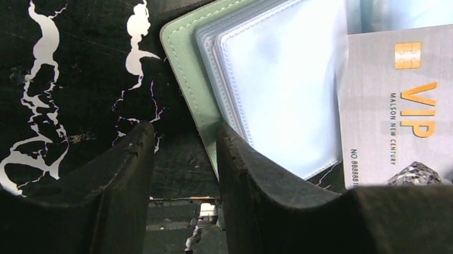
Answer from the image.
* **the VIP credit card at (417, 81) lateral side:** Right.
